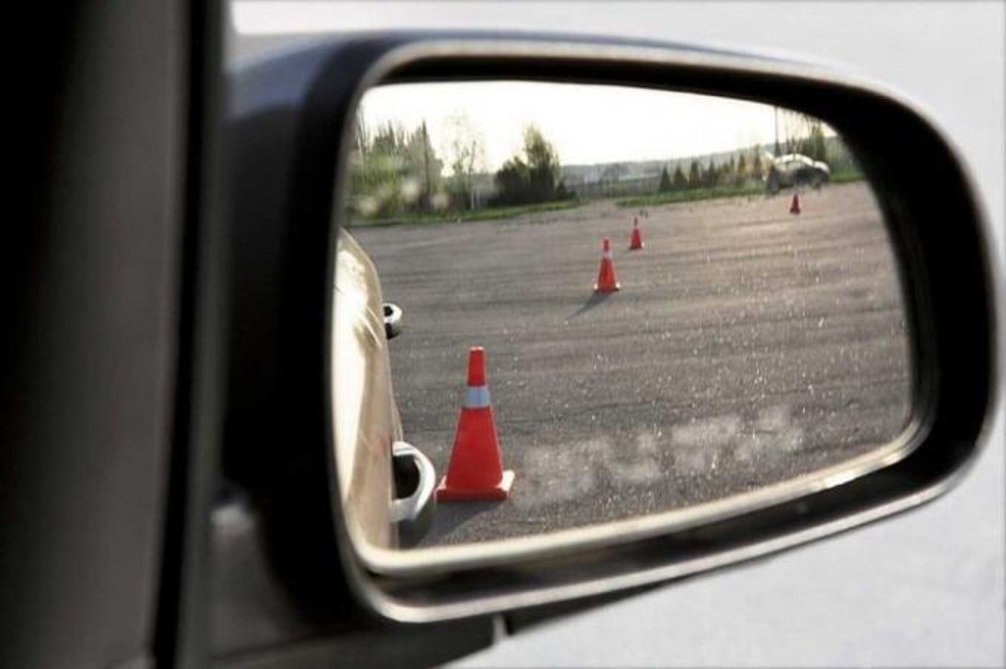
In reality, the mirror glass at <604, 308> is 183mm wide.
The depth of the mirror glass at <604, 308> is 807mm.
